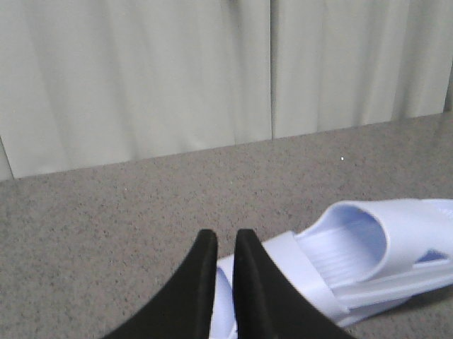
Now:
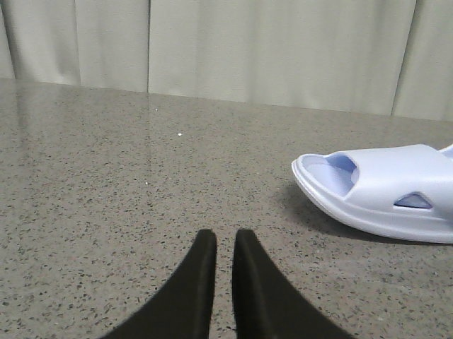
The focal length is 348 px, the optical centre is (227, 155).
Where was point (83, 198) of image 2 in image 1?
out of view
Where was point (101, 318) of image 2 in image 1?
out of view
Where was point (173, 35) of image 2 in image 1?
[22, 114]
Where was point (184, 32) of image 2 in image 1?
[35, 108]
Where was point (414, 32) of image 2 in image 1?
[275, 60]
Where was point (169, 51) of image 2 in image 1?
[24, 131]
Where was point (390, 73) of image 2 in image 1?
[262, 101]
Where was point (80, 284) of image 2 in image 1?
out of view
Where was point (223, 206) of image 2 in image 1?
out of view
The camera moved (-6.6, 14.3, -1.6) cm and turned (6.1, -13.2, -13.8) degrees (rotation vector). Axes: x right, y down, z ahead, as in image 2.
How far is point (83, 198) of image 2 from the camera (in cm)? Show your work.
Match in image 1: out of view, so can't triangulate
Depth by eye ≈ 29.5 cm
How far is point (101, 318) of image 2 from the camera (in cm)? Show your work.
Match in image 1: out of view, so can't triangulate
Depth by eye ≈ 19.1 cm
